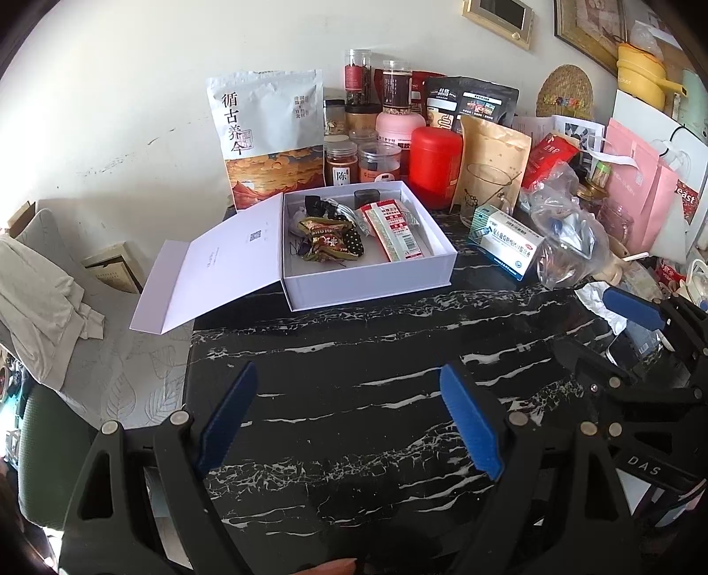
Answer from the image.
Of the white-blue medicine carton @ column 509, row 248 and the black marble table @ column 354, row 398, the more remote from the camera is the white-blue medicine carton.
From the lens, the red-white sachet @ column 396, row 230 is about 41.0 centimetres away.
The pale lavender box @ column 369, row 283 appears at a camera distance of 34.5 centimetres.
